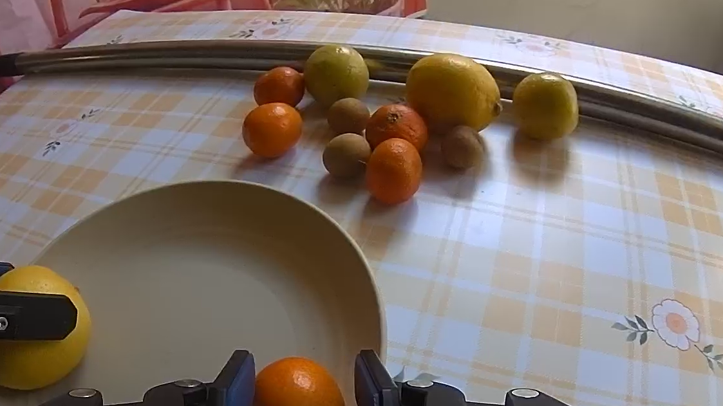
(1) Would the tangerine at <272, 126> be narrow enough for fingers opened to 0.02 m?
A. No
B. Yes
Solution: A
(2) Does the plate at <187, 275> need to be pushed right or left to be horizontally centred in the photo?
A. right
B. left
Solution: A
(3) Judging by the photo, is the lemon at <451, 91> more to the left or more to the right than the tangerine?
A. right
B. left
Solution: A
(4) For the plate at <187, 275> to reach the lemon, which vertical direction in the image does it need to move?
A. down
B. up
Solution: B
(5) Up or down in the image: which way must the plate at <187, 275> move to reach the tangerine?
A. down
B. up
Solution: B
